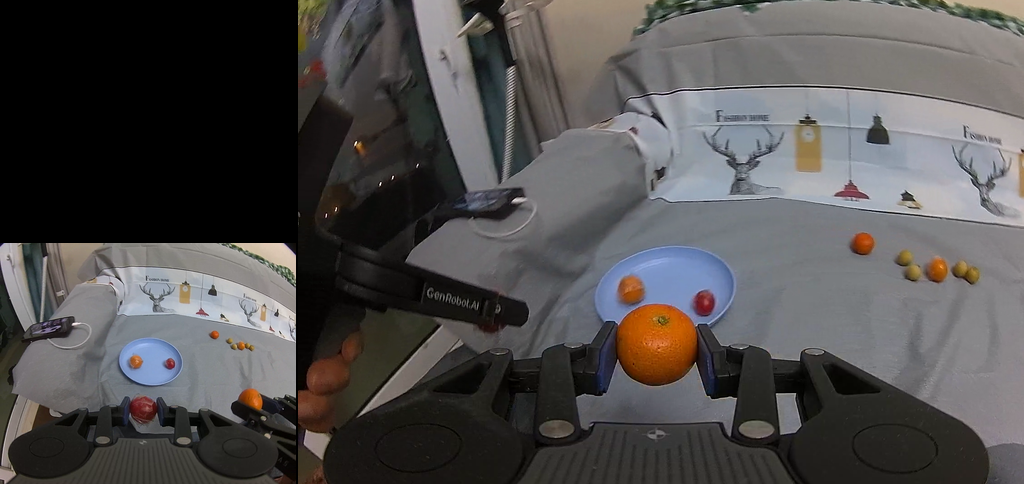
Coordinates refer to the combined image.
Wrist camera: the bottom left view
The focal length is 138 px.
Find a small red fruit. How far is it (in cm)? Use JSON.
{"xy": [170, 363], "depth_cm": 41.9}
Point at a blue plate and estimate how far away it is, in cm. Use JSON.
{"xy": [150, 381], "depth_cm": 39.8}
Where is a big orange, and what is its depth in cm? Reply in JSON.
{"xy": [250, 398], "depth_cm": 12.6}
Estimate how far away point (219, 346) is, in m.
0.514
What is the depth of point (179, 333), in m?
0.557
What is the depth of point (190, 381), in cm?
40.5
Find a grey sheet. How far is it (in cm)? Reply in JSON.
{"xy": [203, 372], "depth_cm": 42.6}
